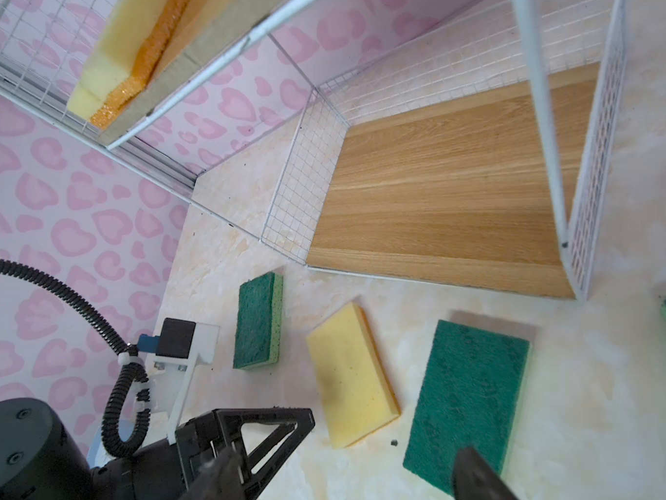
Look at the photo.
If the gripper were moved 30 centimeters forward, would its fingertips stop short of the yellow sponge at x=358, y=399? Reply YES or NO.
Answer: NO
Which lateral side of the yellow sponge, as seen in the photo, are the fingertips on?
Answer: left
